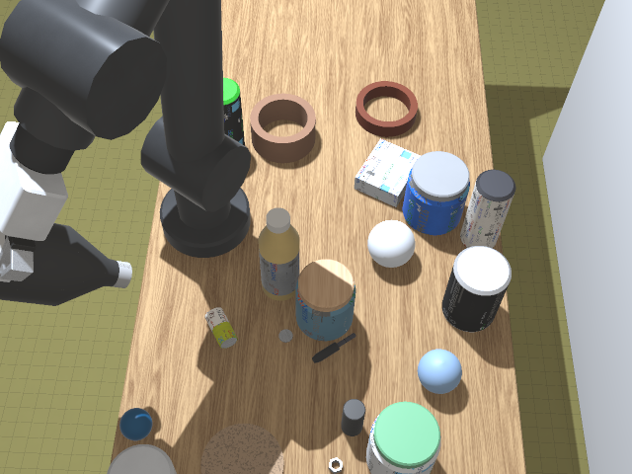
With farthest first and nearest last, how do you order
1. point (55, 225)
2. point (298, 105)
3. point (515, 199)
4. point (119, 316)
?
point (515, 199), point (119, 316), point (298, 105), point (55, 225)

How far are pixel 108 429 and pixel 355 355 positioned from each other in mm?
946

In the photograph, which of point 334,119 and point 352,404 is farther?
point 334,119

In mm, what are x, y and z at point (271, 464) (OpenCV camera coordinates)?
(-55, 280, 999)

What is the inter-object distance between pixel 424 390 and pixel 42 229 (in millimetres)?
536

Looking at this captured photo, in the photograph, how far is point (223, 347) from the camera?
1.080 metres

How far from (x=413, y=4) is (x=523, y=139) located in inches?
37.49

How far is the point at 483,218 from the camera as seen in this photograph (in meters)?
1.105

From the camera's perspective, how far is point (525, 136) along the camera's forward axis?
2.316m

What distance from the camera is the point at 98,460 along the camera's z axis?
178.7cm

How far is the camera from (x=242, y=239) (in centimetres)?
117.5

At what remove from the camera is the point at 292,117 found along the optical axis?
4.263ft

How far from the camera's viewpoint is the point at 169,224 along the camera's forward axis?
1153 millimetres

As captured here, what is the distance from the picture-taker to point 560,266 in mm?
2066

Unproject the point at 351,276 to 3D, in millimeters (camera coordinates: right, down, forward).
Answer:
(45, 50, 1041)

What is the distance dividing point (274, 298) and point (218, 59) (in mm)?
356

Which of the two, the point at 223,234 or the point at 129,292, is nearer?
the point at 223,234
